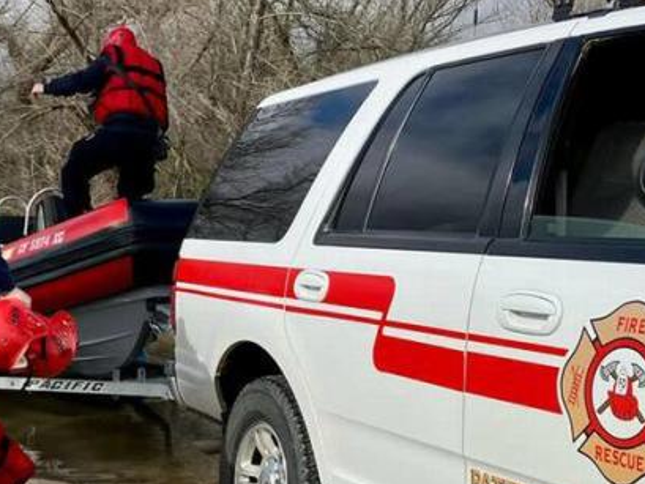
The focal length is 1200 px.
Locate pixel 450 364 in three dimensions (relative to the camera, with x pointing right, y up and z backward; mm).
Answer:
(365, -355, -3515)

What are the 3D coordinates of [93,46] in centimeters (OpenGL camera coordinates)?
(-295, 252, -1538)

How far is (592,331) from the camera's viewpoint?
3.03 meters

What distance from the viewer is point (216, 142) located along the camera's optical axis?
15.5 meters

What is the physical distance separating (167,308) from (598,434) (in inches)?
183

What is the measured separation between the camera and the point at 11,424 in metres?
8.57

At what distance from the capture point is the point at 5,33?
15330mm

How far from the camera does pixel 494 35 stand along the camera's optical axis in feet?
13.2

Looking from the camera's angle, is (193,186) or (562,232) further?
(193,186)

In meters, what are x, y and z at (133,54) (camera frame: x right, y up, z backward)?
(-1.35, 1.34, -8.54)

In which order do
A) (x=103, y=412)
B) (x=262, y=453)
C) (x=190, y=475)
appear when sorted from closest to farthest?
1. (x=262, y=453)
2. (x=190, y=475)
3. (x=103, y=412)

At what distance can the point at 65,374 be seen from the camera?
747 centimetres

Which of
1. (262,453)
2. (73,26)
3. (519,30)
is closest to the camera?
(519,30)

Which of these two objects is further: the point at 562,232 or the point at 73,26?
the point at 73,26

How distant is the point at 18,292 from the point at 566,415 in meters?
2.37

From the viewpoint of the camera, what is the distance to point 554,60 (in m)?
3.61

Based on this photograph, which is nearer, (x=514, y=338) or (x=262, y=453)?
(x=514, y=338)

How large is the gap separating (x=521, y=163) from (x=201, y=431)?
5.34 metres

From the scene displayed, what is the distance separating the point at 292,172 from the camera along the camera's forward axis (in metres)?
4.76

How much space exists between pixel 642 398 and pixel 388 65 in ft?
6.50

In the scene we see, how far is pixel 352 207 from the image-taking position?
427 cm

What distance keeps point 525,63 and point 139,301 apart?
13.3 ft

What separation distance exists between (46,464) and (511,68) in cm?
474
